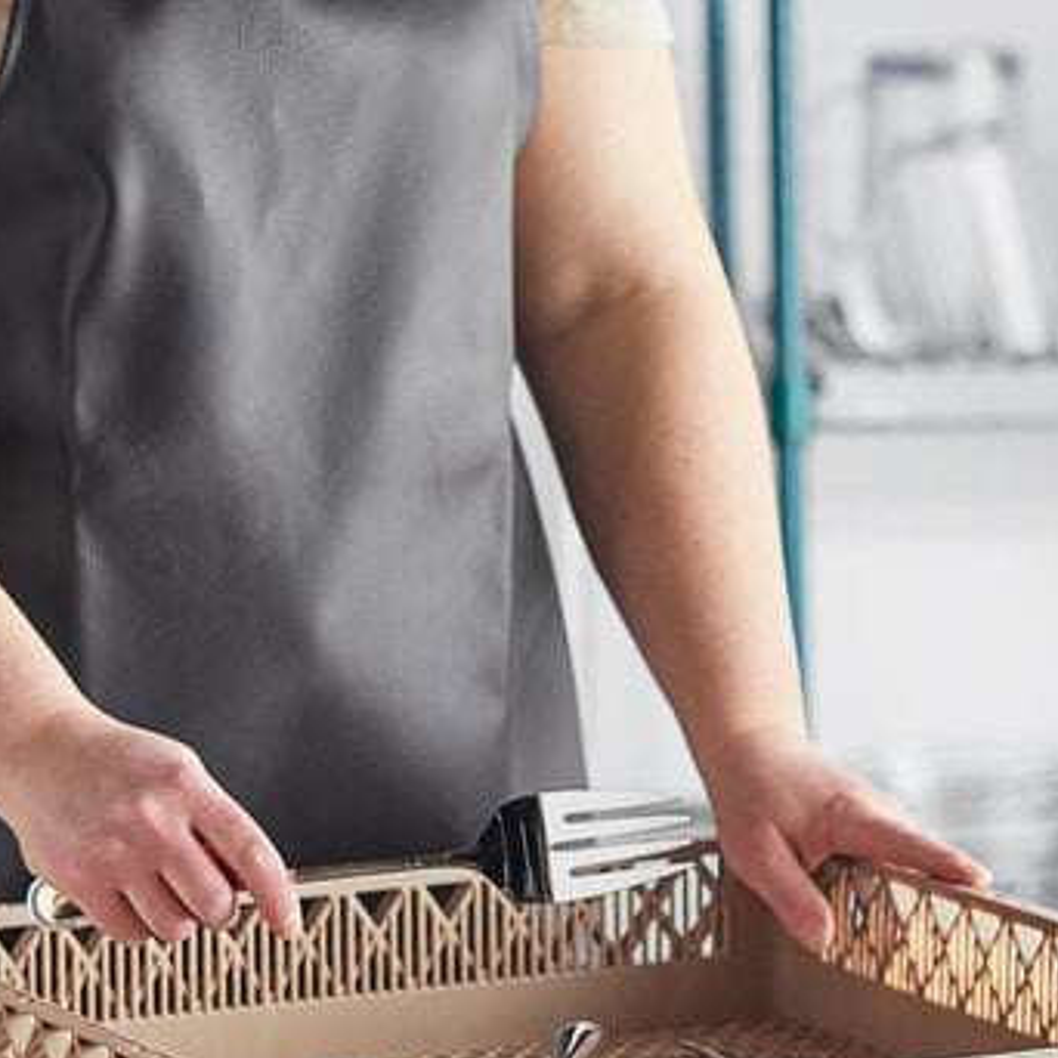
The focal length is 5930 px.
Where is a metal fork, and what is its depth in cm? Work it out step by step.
Position in the image: (530, 849)
Opposite edges: (29, 911), (691, 830)
Apparent span = sqrt((691 - 29)**2 + (911 - 830)**2) = 667 px
True span ~ 30.1 cm
Distance from the camera = focal length * true span / apparent span = 5930 * 30.1 / 667 = 267.6 cm
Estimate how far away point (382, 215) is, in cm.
287.5
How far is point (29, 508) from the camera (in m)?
2.85
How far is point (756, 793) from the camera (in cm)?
272.8
